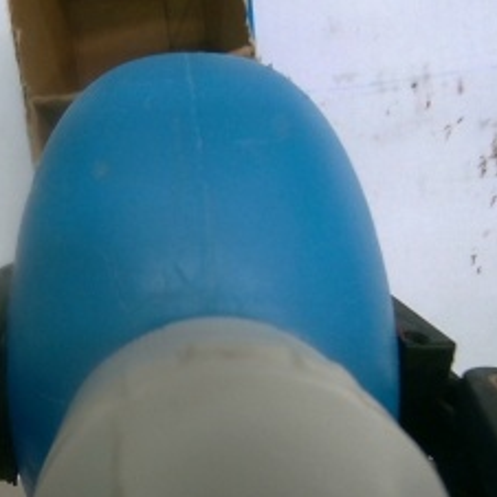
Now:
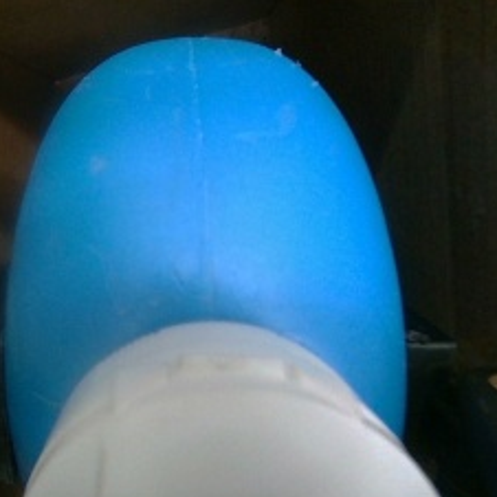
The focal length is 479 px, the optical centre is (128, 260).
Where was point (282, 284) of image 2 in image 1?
moved
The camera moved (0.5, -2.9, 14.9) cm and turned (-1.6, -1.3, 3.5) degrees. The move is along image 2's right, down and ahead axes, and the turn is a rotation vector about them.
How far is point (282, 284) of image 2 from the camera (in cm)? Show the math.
Same point in image 1: it moved, so can't triangulate
Depth by eye ~ 6.5 cm
